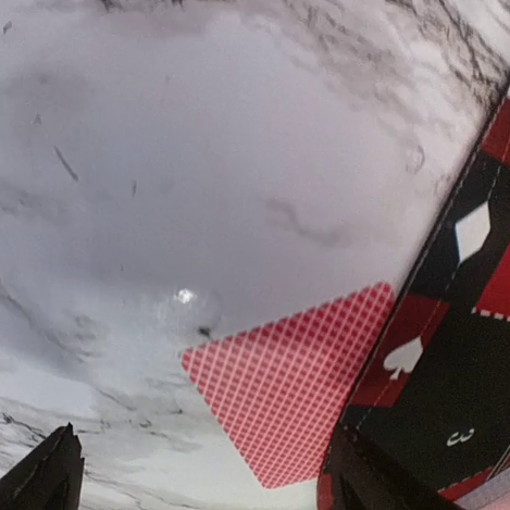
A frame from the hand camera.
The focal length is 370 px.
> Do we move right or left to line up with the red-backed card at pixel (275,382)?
right
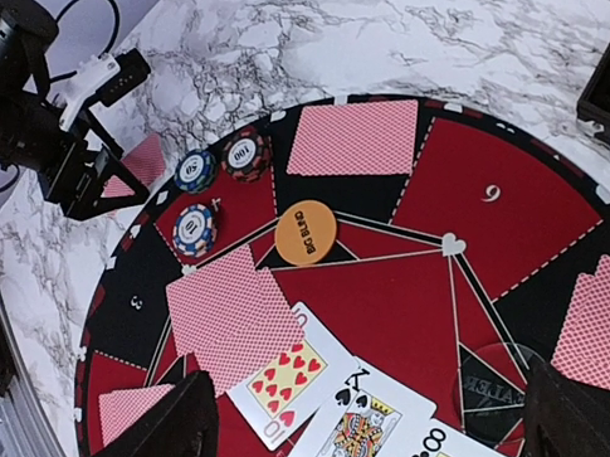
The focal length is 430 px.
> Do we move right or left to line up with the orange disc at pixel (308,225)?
left
